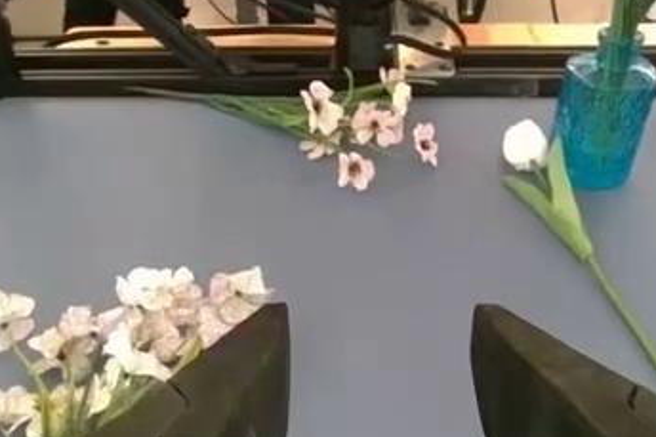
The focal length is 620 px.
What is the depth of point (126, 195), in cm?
46.6
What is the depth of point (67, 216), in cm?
44.8
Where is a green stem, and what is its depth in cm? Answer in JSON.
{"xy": [594, 264], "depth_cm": 39.1}
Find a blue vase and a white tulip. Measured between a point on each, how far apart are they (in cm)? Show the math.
Blue vase: pixel (611, 79), depth ≈ 41.5 cm
White tulip: pixel (527, 147), depth ≈ 46.3 cm
Difference in the image plane ≈ 5.8 cm
Depth difference = 46.3 - 41.5 = 4.8 cm
Total distance = √(difference in the image plane² + depth difference²) = √(5.8² + 4.8²) = 7.5 cm
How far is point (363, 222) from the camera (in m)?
0.433
